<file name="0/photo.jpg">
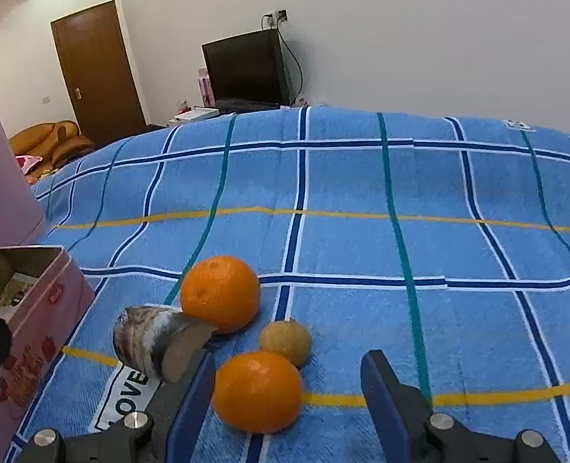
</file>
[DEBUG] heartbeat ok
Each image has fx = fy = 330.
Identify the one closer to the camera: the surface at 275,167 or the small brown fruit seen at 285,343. the small brown fruit seen at 285,343
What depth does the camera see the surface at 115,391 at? about 15.0 centimetres
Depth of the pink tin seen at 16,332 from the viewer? about 14.6 centimetres
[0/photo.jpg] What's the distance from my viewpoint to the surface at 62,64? about 301.4 centimetres
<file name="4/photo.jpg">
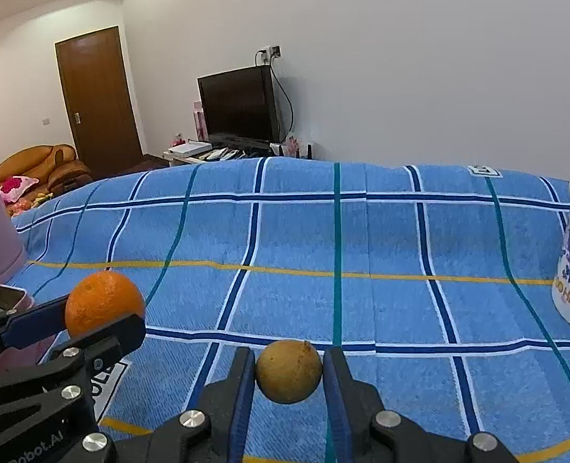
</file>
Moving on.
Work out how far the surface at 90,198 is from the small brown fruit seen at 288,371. about 37.9 centimetres
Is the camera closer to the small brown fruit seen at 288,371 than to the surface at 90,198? yep
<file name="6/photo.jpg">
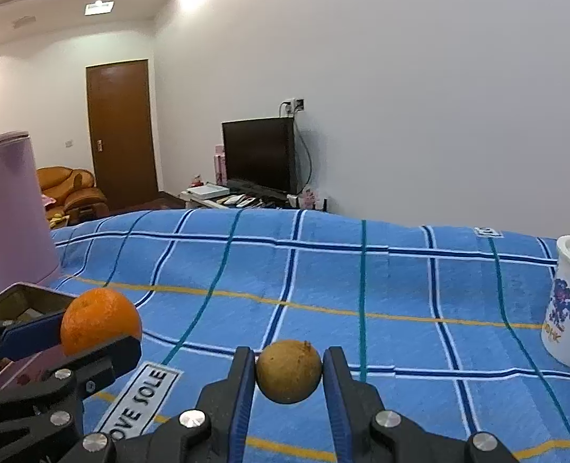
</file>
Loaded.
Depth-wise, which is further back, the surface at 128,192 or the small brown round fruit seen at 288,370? the surface at 128,192
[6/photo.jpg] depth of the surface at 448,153 about 118.2 centimetres
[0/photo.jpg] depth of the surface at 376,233 about 23.7 centimetres
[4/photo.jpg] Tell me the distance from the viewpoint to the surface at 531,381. about 13.4 centimetres
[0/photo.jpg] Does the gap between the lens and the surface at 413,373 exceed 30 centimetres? nope
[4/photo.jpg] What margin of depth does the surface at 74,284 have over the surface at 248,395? about 19.2 centimetres
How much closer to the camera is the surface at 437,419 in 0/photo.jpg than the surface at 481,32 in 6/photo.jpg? 84.2 centimetres
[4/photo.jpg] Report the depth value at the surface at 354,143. about 150.1 centimetres
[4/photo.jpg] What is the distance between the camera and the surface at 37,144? about 317.1 centimetres
